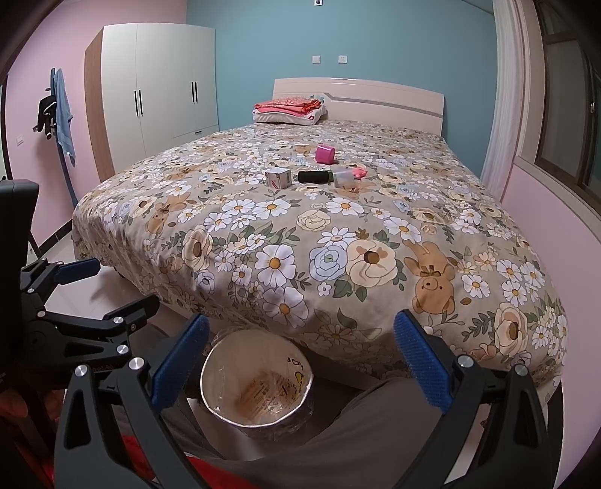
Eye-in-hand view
Operator: Find the distance between the surface at (379, 76) and the camera. Reply in plain English.
Robot: The depth is 5.6 ft.
Operator: Say the depth of the surface at (396, 106). Reply in plain English.
Robot: 5.8 ft.
Operator: how far away is the surface at (443, 125) from the camera in this shot
Reply in plain English.
Robot: It's roughly 5.6 ft from the lens.
Operator: Report the depth value at the surface at (290, 64). Reply in plain English.
Robot: Approximately 6.2 ft.
Operator: Please tell me the depth of the surface at (241, 72) as seen from the camera. Reply in plain English.
Robot: Looks like 6.9 ft.
Operator: How far is the surface at (219, 239) from where the picture was taken? Reply in plain English.
Robot: Around 1.4 ft.
Operator: How far back from the lens is the surface at (397, 95)? Reply in plain English.
Robot: I'd estimate 5.6 ft.
